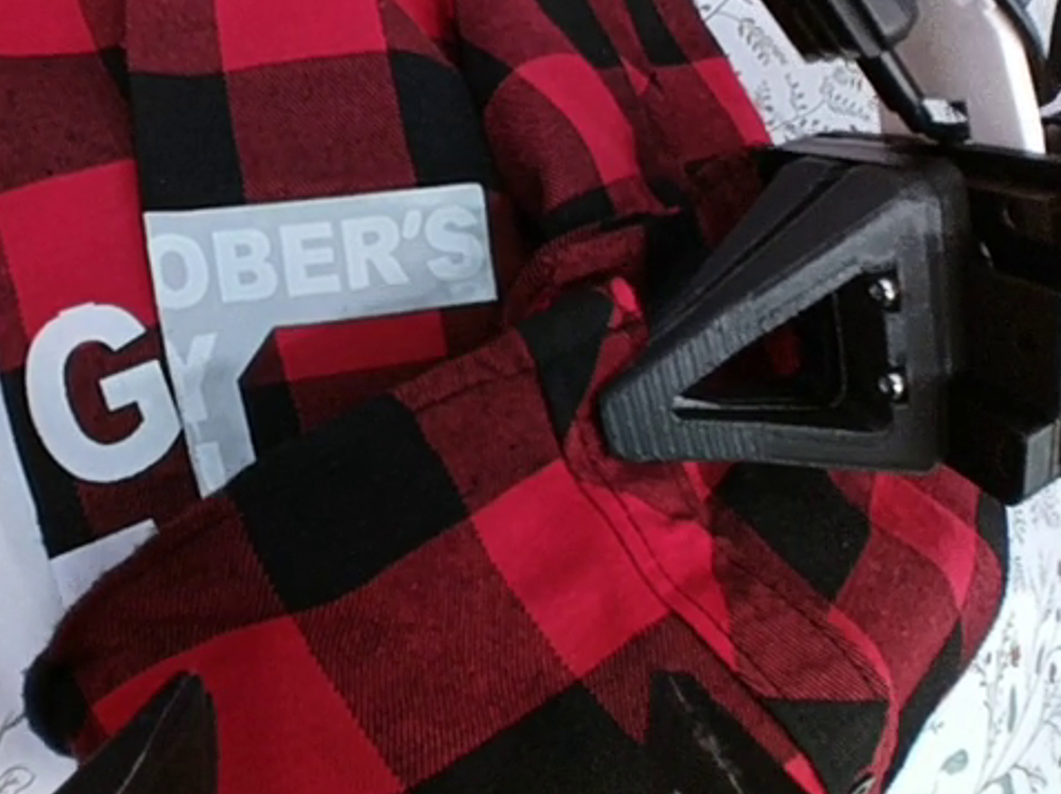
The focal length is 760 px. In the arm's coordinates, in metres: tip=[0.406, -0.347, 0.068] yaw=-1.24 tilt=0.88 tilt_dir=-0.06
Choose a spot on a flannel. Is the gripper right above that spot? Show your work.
Flannel: pixel (185, 5)
Where the gripper would land: (364, 688)
Gap right in the image ≈ -0.045 m
Gap up in the image ≈ 0.143 m
Image right, in the arm's axes = (cos(yaw), sin(yaw)) = (cos(-1.24), sin(-1.24)) = (0.325, -0.946)
Image up, in the arm's axes = (-sin(yaw), cos(yaw)) = (0.946, 0.325)
Move = gap right * image right + gap up * image up = -0.045 * (0.325, -0.946) + 0.143 * (0.946, 0.325) = (0.121, 0.089) m
Goal = tip + move = (0.406, -0.347) + (0.121, 0.089) = (0.527, -0.258) m
Distance to move = sqrt(0.121^2 + 0.089^2) = 0.150 m
Lined up (within 0.02 m)? 0.150 >= 0.02, so no
